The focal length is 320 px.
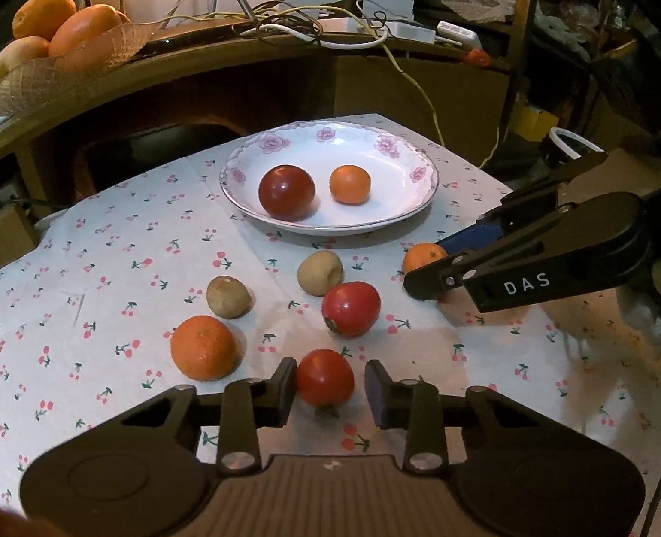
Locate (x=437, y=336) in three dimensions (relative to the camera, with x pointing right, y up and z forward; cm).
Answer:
(6.5, -4.1, 18.3)

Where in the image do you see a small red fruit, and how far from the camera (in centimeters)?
(325, 377), 13.3 centimeters

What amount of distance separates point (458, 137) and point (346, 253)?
0.48 meters

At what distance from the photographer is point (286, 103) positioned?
49.6 centimetres

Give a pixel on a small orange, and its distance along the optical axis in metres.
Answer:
(349, 184), 0.247 metres

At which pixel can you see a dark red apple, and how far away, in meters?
[286, 191], 0.222 meters

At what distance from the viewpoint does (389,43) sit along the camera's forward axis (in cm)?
38.5

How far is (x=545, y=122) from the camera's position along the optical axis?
84.7 centimetres

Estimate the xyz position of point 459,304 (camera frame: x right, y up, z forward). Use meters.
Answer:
(0.086, -0.023, 0.200)

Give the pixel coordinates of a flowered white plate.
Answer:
[397,207]

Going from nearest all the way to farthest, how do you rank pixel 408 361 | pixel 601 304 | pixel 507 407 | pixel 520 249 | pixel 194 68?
1. pixel 507 407
2. pixel 520 249
3. pixel 408 361
4. pixel 601 304
5. pixel 194 68

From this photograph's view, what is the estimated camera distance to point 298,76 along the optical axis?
1.456 feet

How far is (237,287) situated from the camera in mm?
185

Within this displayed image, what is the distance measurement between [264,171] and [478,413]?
27.1cm

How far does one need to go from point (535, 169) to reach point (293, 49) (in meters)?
0.94

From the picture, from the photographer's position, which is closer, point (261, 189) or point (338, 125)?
point (261, 189)

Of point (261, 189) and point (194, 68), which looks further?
point (194, 68)

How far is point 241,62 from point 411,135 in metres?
0.23

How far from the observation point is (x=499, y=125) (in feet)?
2.13

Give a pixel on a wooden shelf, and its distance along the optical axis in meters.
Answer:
(199, 56), 0.265 meters

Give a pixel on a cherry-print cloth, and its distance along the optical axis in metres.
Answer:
(113,260), 0.220 metres

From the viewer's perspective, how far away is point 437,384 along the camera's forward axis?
0.16 meters

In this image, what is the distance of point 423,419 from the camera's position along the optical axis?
2.98 inches
